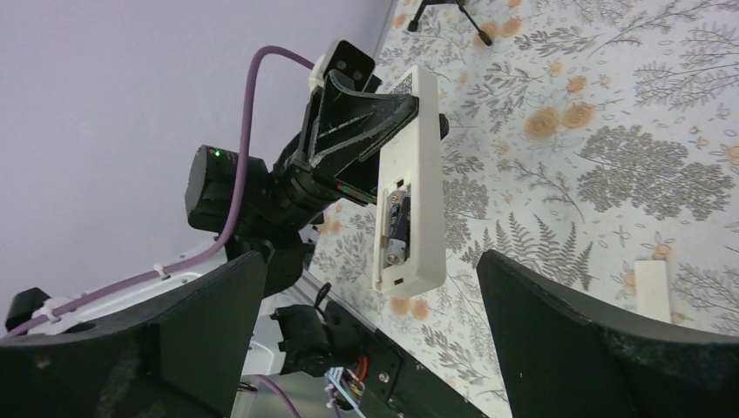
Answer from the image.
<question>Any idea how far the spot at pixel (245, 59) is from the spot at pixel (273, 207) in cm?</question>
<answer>45.4</answer>
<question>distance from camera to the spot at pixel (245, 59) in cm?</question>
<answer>67.6</answer>
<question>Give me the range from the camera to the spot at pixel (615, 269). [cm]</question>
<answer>35.5</answer>
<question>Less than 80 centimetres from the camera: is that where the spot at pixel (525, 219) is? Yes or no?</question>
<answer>yes</answer>
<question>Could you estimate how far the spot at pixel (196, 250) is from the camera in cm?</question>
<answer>37.8</answer>
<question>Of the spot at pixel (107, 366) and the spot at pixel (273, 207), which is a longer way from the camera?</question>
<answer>spot at pixel (273, 207)</answer>
